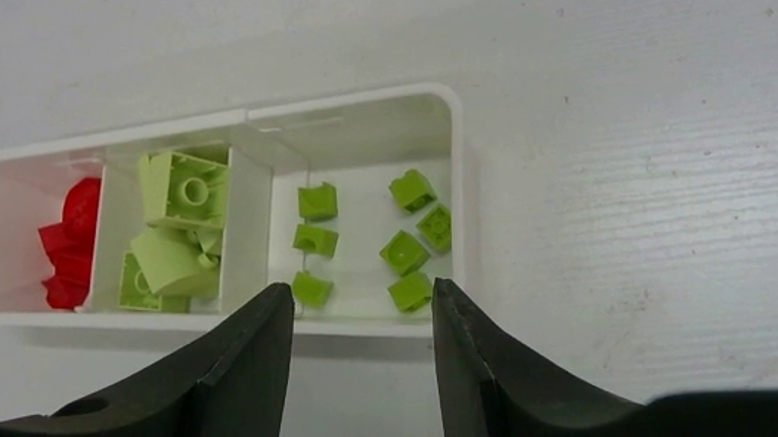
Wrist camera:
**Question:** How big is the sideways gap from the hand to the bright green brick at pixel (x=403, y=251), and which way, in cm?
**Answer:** Roughly 1.6 centimeters to the right for the bright green brick at pixel (x=403, y=251).

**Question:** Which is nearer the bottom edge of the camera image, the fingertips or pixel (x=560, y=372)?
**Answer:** Pixel (x=560, y=372) is closer to the bottom edge than the fingertips.

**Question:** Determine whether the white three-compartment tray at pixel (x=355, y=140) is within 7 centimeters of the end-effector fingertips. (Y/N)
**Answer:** N

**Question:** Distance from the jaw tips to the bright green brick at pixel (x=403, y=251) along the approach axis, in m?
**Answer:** Looks like 0.082 meters.

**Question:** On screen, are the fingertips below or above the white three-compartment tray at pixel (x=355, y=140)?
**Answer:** In the picture, the fingertips are below the white three-compartment tray at pixel (x=355, y=140).

